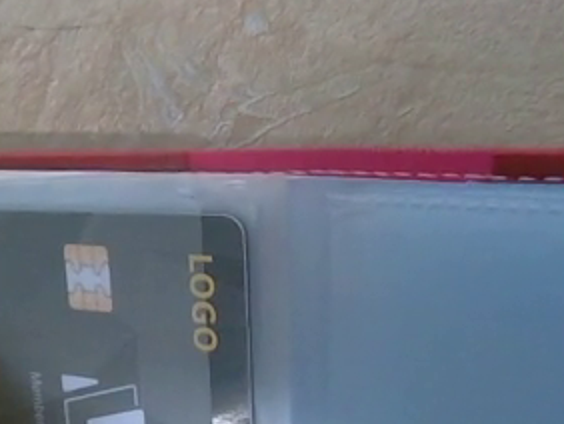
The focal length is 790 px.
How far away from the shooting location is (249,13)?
0.11 meters

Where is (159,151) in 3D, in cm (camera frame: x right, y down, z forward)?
(-1.9, -1.0, 12.4)

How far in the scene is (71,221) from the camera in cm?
12.4

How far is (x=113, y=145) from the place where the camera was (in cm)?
12.7

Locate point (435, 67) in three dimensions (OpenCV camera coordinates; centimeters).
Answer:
(1.9, -1.8, 10.5)

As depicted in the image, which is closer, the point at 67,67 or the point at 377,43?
the point at 377,43

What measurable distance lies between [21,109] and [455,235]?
0.08 metres

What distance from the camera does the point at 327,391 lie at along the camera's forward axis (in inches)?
4.34

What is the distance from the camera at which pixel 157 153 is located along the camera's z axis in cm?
12.4

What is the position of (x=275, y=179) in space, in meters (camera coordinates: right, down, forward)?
(-0.001, -0.004, 0.111)

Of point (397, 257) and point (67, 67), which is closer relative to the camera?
point (397, 257)

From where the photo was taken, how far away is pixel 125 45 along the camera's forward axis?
124 mm

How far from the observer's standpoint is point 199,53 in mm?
119

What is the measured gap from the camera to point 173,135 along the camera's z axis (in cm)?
12.3

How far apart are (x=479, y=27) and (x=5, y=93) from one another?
7.9cm

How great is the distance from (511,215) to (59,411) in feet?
0.26

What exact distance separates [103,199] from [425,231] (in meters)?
0.05

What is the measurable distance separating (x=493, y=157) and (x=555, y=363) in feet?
0.09

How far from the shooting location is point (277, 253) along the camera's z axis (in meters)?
0.11

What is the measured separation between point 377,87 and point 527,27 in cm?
1.9

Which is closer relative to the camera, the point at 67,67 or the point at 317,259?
the point at 317,259
